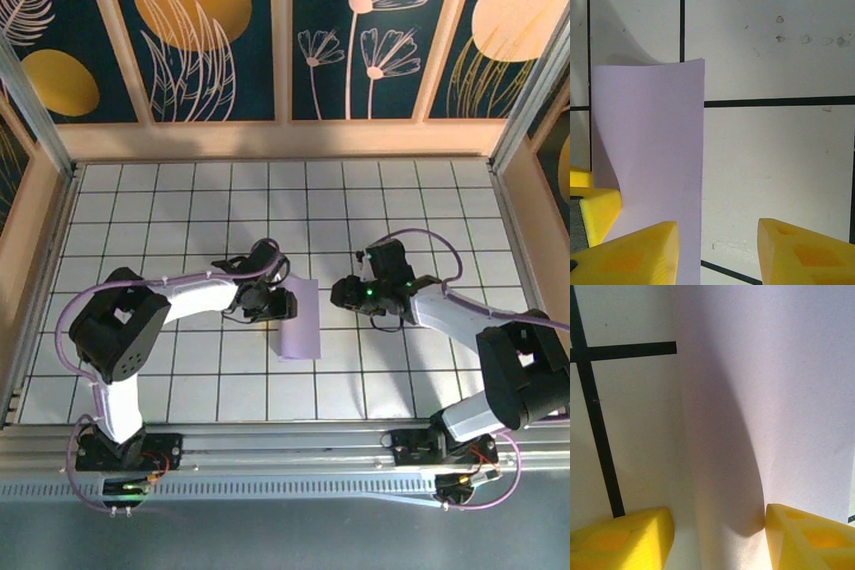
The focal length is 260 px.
Question: Is the paper at pixel x=649, y=129 found on the right side of the jaws from the camera's view? Reply YES or NO.
Answer: NO

Question: how much further does the gripper need to advance to be level with the paper at pixel x=649, y=129
No need to be exact. Tell me briefly.
Answer: Still 10 cm.

